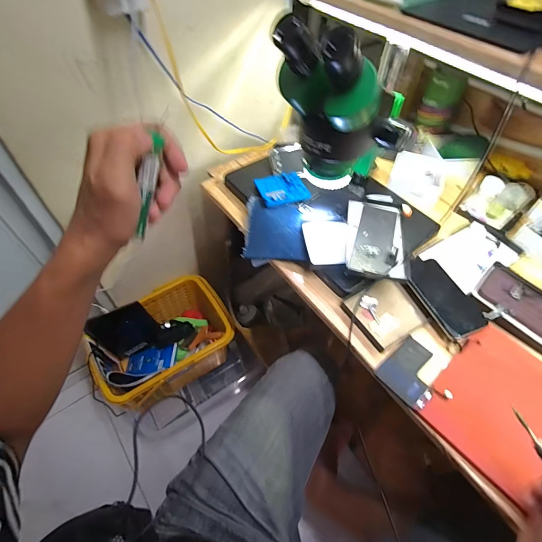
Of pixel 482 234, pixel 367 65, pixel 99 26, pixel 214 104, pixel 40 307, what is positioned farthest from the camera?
pixel 214 104

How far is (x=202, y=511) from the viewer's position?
45.9 cm

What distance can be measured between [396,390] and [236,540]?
0.959 ft

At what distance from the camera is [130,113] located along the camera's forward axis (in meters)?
0.60

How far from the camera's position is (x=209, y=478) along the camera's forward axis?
476 millimetres

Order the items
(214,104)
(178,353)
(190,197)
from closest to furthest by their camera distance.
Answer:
(214,104), (190,197), (178,353)

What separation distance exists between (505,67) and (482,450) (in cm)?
48.3

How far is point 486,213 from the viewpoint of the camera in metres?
0.67

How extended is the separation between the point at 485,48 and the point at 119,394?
0.92 m

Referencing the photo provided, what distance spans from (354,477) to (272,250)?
63.8cm

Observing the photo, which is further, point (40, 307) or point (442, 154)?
point (442, 154)

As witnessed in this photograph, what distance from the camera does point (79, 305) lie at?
11.20 inches

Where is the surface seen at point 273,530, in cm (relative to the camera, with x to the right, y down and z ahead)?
(0.4, 37.1, 47.1)

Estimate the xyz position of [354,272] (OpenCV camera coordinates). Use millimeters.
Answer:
(132, 2, 522)

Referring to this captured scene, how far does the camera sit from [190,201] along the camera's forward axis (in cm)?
84.6

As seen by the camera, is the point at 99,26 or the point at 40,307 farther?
the point at 99,26

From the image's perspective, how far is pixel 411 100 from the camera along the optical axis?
778 millimetres

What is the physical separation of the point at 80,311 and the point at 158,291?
671 mm

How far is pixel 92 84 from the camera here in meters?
0.53

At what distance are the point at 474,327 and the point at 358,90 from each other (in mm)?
370

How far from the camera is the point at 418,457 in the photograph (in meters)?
0.87

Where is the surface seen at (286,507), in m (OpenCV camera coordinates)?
(0.024, 0.361, 0.503)
